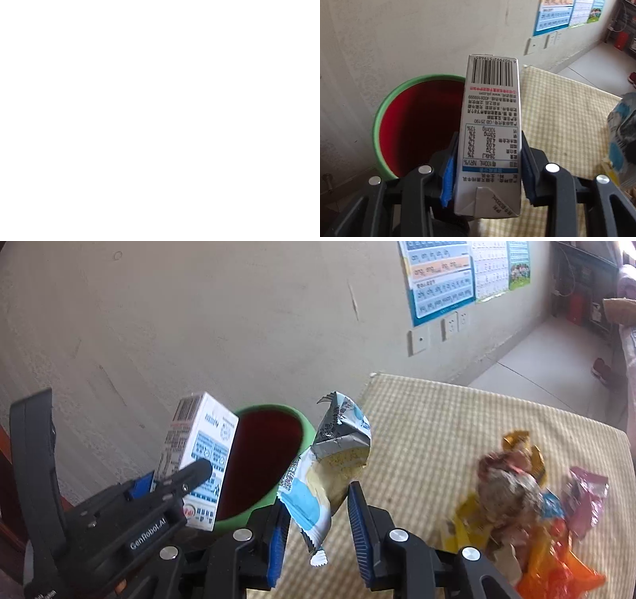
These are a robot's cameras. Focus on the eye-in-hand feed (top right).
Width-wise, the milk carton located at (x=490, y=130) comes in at 0.036 metres.
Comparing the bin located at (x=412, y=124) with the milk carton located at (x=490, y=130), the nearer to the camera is the milk carton.
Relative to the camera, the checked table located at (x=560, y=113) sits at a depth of 0.344 metres.
